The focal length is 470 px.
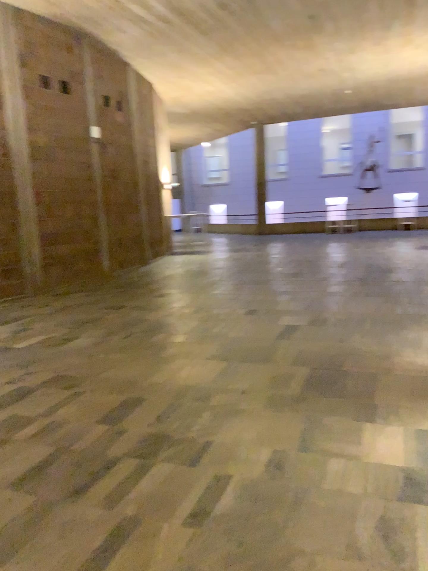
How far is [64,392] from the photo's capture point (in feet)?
12.1

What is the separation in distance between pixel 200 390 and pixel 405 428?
145 centimetres

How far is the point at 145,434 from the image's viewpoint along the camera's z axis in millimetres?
2939

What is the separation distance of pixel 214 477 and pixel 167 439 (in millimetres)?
512

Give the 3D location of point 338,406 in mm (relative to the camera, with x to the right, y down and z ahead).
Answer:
(846, 852, 3193)

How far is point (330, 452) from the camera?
2.62m

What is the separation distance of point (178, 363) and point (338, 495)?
217 centimetres

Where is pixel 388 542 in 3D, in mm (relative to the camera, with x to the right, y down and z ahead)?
(712, 1070, 1933)

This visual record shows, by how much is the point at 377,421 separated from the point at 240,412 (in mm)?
862

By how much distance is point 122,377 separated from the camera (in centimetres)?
394

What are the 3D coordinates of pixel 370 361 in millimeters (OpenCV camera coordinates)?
(1323, 692, 4000)

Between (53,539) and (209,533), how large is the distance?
26.6 inches

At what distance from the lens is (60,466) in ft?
8.68

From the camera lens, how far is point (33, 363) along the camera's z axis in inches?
172

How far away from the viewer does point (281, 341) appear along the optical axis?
184 inches

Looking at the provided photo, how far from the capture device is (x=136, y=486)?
2406 millimetres

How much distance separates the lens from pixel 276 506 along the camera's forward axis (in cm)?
219
